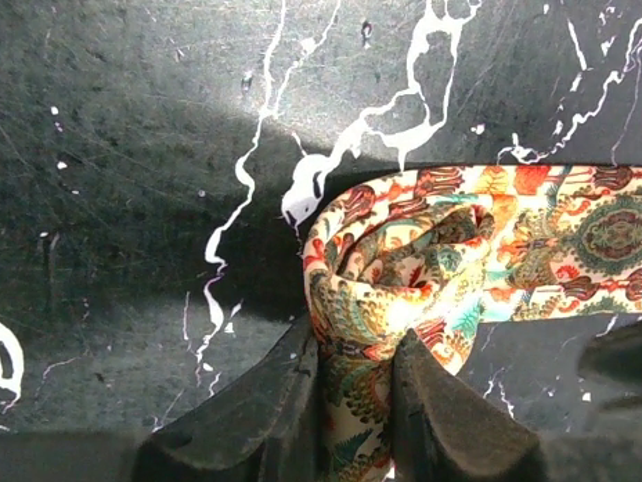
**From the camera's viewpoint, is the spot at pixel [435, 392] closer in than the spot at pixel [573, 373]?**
Yes

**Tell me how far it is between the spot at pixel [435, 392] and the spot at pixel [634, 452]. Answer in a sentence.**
The spot at pixel [435, 392] and the spot at pixel [634, 452] are 6.1 centimeters apart.

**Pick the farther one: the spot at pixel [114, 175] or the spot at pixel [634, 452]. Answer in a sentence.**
Comparing the spot at pixel [114, 175] with the spot at pixel [634, 452], the object at greater depth is the spot at pixel [114, 175].

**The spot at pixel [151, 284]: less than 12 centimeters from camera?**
No

